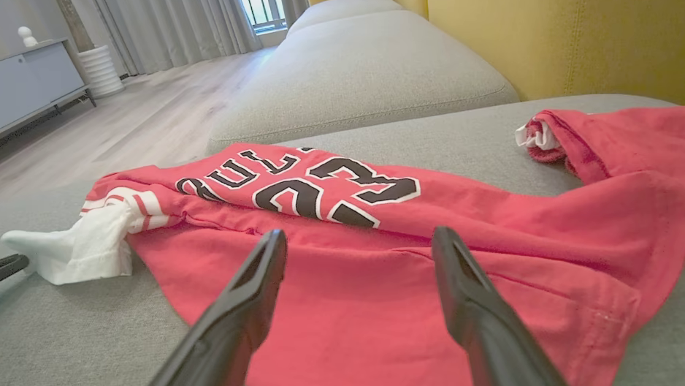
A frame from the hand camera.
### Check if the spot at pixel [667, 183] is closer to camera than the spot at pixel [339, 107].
Yes

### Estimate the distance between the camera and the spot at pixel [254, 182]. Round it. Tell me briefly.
I'd estimate 24 cm.

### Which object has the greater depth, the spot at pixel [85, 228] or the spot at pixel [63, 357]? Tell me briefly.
The spot at pixel [85, 228], I'd say.

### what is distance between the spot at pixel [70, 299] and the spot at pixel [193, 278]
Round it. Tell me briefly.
Best guess: 10 cm.

